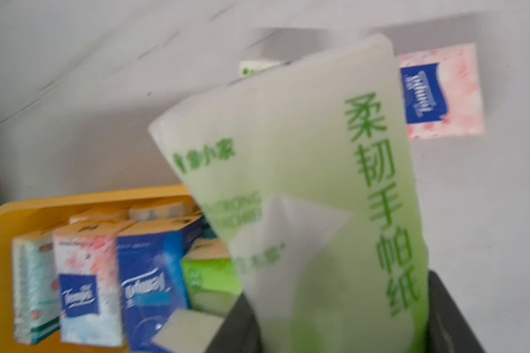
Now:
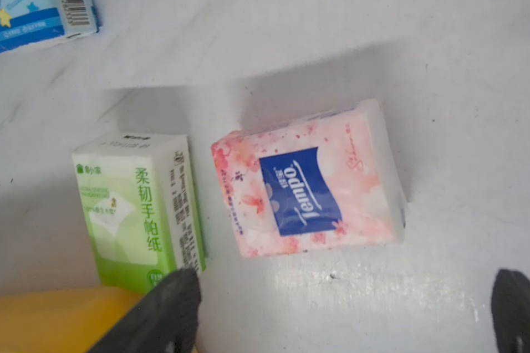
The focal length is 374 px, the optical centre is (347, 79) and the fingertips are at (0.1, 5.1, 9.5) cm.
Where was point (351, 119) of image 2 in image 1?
[463, 47]
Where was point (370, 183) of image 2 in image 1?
[471, 88]
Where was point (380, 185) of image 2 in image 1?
[478, 91]
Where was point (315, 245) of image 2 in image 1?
[425, 131]
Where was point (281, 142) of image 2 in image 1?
[411, 59]
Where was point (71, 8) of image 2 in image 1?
out of view
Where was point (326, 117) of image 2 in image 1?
[444, 47]
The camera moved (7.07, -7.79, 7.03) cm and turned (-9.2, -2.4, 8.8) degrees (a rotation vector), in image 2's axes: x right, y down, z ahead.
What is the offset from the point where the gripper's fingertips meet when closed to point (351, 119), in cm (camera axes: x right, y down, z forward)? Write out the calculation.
Same point in image 1: (463, 47)
Lens distortion: small
Corrected for the turn = (463, 47) rotated by (9.2, 2.4, -8.8) degrees = (473, -35)
Parallax in y = -35 - 119 = -154 px
Pixels from centre = -35 - 79 = -114 px
Depth = (focal length * move down - pixels from centre * move ahead) / parallax = (374 * (-7.79) - (-114) * 7.03) / (-154) = (-2913.46 - (-801.42)) / (-154) = -2112.04 / (-154) = 13.7 cm
Right of the camera = (x - centre x) * depth / focal length = (351 - 347) * 13.7 / 374 = 0.1 cm
Down from the camera = (y - centre y) * depth / focal length = (119 - 79) * 13.7 / 374 = 1.5 cm
From the fingertips = (right, down, depth) - fingertips = (0.1, 1.5, 13.7) - (0.1, 5.1, 9.5) = (0.0, -3.6, 4.2) cm
Is that point where the fingertips would close? no
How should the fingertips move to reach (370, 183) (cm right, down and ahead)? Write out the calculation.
Same point in image 1: (471, 88)
Lens distortion: small
Corrected for the turn = (471, 88) rotated by (9.2, 2.4, -8.8) degrees = (486, 7)
Parallax in y = 7 - 183 = -176 px
Pixels from centre = 7 - 79 = -72 px
Depth = (focal length * move down - pixels from centre * move ahead) / parallax = (374 * (-7.79) - (-72) * 7.03) / (-176) = (-2913.46 - (-506.16)) / (-176) = -2407.3 / (-176) = 13.7 cm
Right of the camera ~ 0.8 cm
Down from the camera ~ 3.5 cm
From the fingertips = (right, down, depth) - fingertips = (0.8, 3.5, 13.7) - (0.1, 5.1, 9.5) = (0.7, -1.6, 4.2) cm
Is that point where the fingertips would close? no
